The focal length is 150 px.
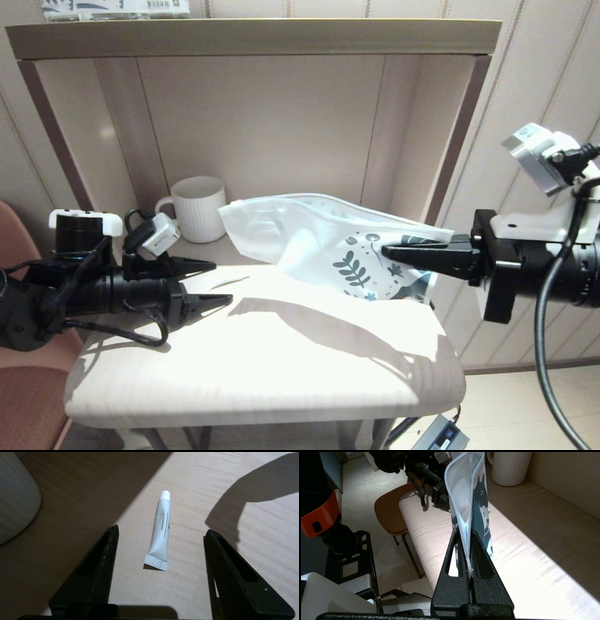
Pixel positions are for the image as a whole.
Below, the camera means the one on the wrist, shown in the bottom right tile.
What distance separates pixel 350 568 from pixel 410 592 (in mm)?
619

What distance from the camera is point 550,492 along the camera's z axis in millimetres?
380

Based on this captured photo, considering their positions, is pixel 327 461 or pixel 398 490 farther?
pixel 327 461

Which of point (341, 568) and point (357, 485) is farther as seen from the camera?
point (357, 485)

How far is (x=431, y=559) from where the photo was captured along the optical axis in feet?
0.991

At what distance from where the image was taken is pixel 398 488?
3.426 feet

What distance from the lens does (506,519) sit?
0.341 metres

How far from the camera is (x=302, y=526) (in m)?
0.418

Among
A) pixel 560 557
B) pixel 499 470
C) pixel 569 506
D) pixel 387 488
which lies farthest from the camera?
pixel 387 488

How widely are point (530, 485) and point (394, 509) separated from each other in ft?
2.433

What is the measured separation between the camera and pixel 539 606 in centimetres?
22.0

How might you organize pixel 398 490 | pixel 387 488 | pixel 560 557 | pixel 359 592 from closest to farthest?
pixel 560 557 < pixel 359 592 < pixel 398 490 < pixel 387 488

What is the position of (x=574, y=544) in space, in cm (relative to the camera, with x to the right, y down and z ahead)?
(23.2, 1.8, 27.8)

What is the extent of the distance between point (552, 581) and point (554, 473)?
258 mm

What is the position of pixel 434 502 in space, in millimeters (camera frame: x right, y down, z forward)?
(-42, -83, 375)

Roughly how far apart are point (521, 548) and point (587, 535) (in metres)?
0.130

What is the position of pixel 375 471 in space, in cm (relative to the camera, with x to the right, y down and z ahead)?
(-123.1, -104.3, 242.4)

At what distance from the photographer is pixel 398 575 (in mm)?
1164

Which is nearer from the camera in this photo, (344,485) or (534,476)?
(534,476)

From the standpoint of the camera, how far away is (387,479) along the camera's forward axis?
2.183 meters

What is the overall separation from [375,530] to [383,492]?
0.682 meters

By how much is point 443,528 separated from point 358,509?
6.109 feet

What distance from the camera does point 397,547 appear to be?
1345 mm
